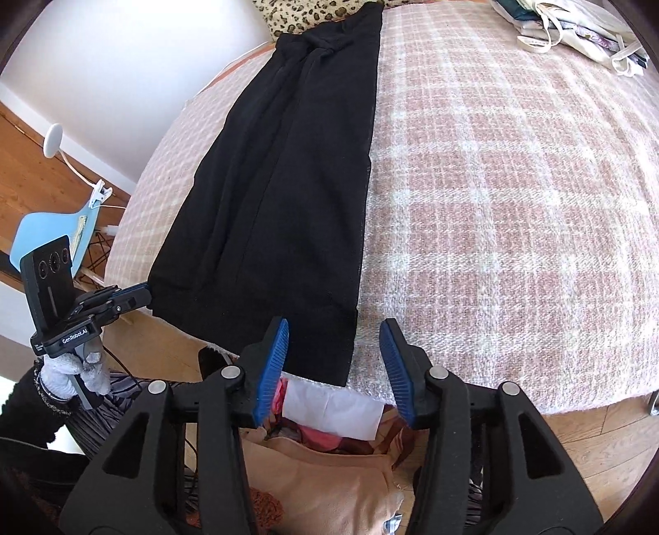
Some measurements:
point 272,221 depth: 167 millimetres
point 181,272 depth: 200 millimetres
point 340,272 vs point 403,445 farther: point 403,445
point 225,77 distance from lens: 477 millimetres
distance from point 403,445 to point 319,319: 422 millimetres
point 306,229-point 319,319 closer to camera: point 319,319
